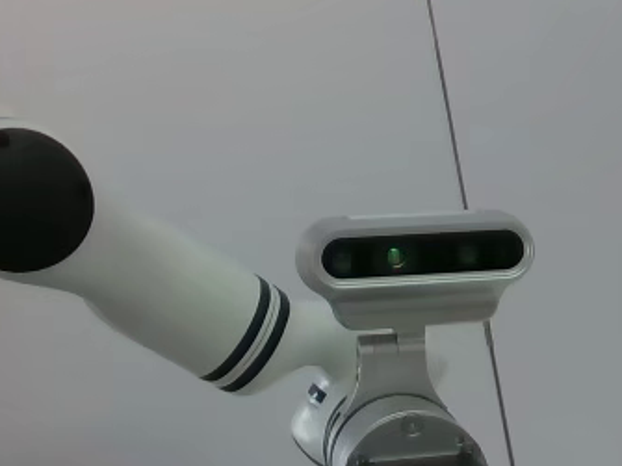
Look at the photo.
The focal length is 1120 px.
Input: how far away is the spot at <73, 444> from the camera in this shot
a: 55.1 cm b: 84.8 cm
Output: b
Input: Is the spot at <17, 162> less than 20 cm out from the lens?
a: No b: Yes
Output: a
Input: What is the depth value of the spot at <45, 403>?
a: 52.5 cm b: 32.4 cm c: 84.9 cm d: 137.4 cm
Output: c
